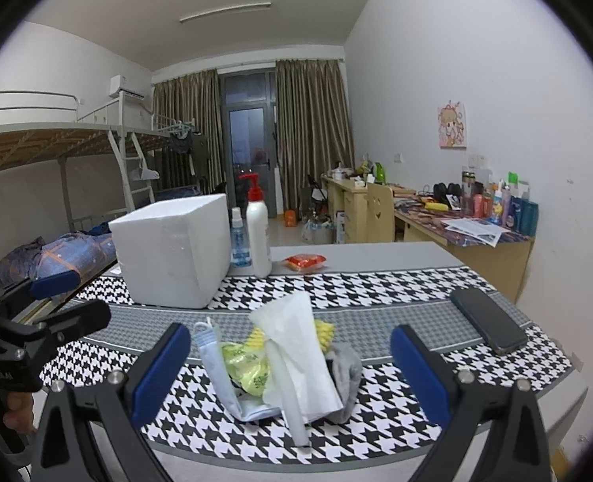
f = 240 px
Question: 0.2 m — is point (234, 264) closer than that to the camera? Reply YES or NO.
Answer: NO.

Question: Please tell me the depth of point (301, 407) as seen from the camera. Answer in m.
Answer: 0.166 m.

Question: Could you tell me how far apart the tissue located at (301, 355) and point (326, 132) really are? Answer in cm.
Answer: 377.9 cm.

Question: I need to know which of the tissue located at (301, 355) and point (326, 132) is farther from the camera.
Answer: Point (326, 132).

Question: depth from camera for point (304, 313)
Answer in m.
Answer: 0.203 m.

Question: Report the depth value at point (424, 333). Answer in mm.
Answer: 271 mm.

